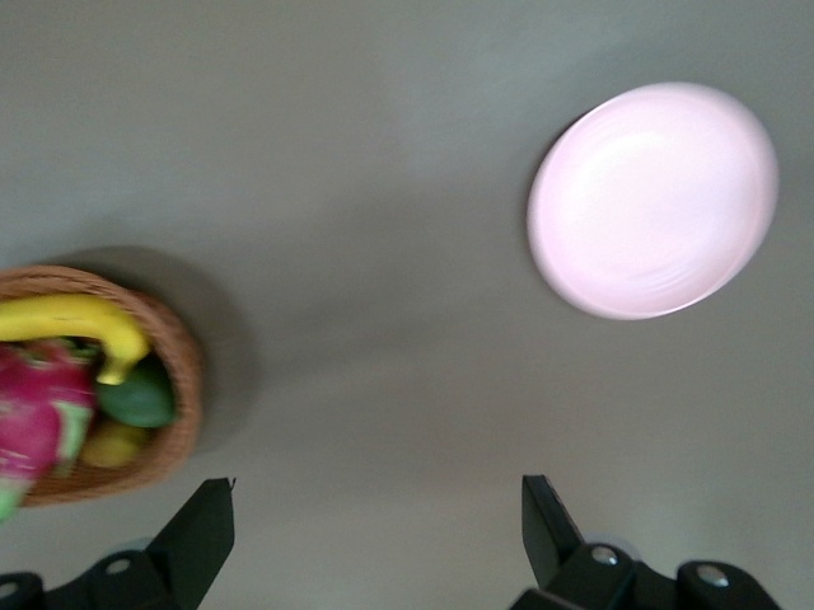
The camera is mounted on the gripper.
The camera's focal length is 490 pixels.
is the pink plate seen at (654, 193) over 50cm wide No.
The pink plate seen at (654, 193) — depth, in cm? 43.6cm.
